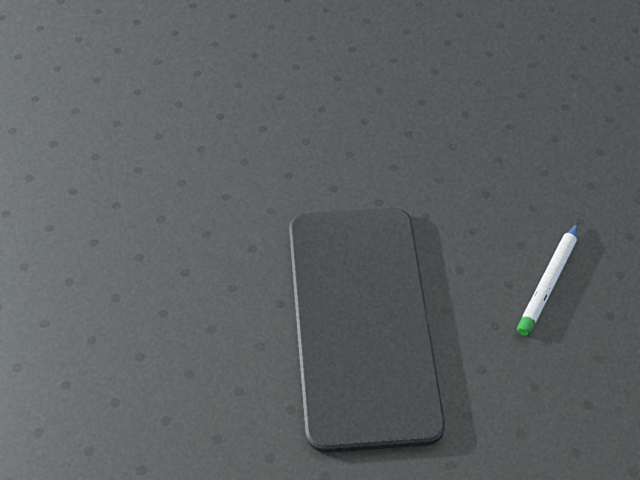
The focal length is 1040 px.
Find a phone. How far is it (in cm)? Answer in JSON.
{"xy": [363, 332], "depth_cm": 60.2}
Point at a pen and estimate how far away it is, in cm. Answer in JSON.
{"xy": [547, 282], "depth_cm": 62.3}
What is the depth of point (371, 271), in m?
0.63
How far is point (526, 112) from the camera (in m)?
0.71
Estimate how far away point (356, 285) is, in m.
0.62
